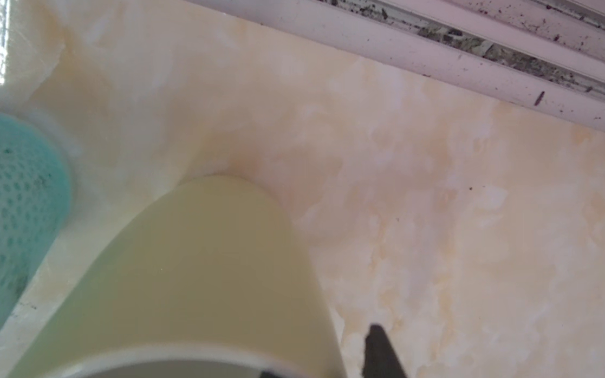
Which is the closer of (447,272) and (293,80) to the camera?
(293,80)

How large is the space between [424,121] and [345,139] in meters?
0.039

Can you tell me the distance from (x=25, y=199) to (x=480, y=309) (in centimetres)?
22.4

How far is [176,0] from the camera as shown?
0.449ft

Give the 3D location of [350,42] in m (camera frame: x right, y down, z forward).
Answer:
(0.023, -0.065, 0.163)

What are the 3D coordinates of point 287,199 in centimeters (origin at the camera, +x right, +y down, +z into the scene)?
(-0.6, 0.4, 17.5)

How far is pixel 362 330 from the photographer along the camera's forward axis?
21.1 cm

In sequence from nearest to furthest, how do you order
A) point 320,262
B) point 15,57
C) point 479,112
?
point 15,57, point 479,112, point 320,262

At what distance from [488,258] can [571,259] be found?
5.7 cm

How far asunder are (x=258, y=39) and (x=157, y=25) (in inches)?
1.51

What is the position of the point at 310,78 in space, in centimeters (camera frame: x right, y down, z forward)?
(0.3, -4.5, 15.4)

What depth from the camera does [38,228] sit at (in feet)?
0.431

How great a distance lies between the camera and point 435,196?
0.184m

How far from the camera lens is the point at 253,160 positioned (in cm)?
16.6

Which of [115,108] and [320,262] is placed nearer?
[115,108]

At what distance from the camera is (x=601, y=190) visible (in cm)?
19.5

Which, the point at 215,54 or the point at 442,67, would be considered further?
the point at 442,67

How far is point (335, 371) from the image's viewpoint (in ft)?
0.276

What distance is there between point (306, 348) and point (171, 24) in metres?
0.120

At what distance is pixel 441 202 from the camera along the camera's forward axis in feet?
0.611

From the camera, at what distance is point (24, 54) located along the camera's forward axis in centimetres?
13.9

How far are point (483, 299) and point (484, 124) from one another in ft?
0.332

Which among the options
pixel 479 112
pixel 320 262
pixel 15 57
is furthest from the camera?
pixel 320 262
